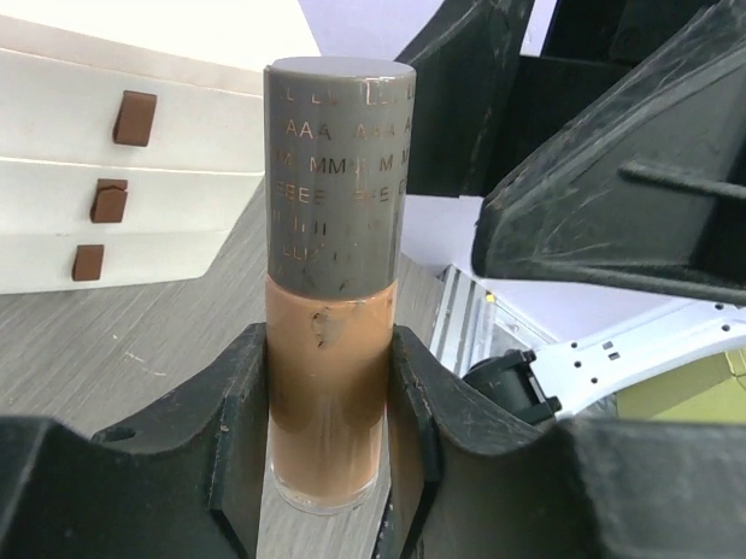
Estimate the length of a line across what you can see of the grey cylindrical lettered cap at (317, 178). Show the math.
Actual size ~ 2.8 cm
Opposite edges: (265, 178), (405, 178)
Apparent size = 405 - 265 = 140 px
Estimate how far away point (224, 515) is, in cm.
7.5
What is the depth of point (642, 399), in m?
0.684
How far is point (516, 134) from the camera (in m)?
0.174
